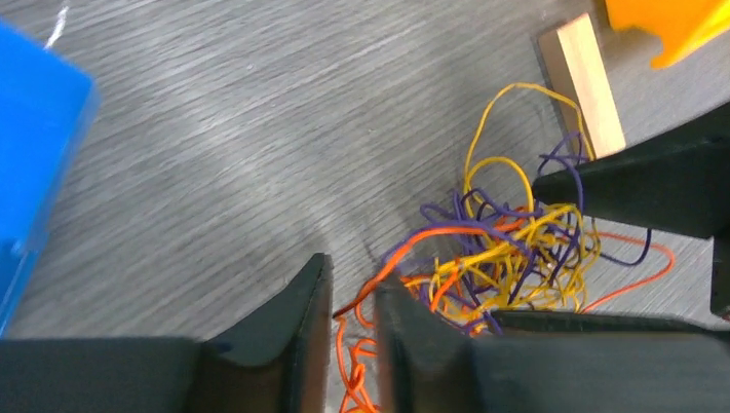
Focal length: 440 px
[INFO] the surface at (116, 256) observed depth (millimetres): 148
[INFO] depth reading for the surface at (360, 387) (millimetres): 192
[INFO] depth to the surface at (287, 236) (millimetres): 175
